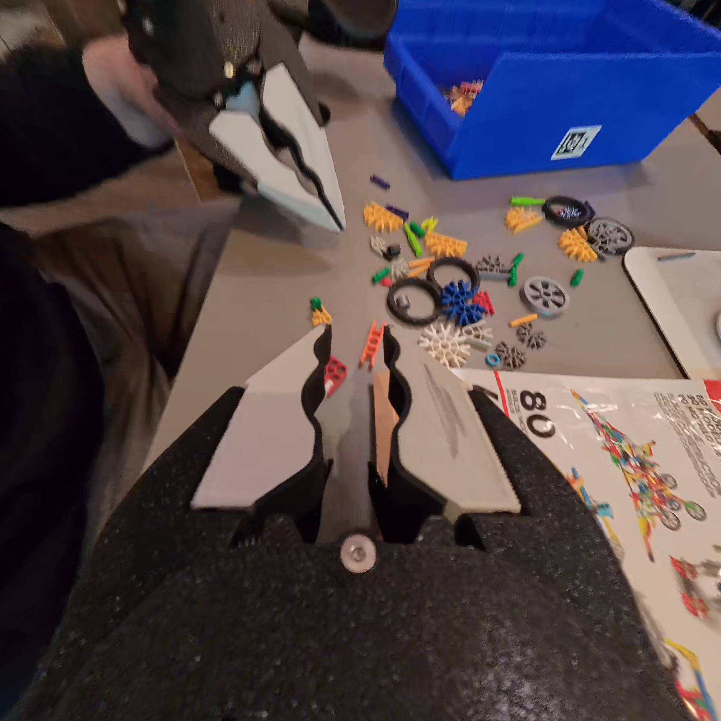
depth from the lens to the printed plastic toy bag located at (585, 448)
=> Roughly 7.5 inches
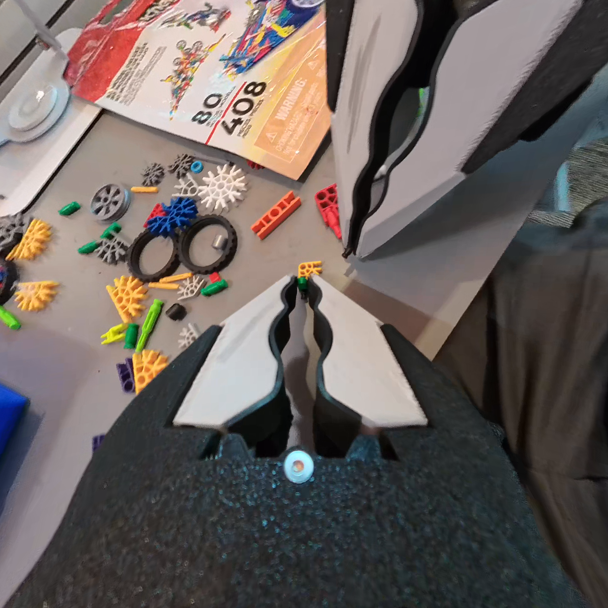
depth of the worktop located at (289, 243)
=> Roughly 6.7 inches
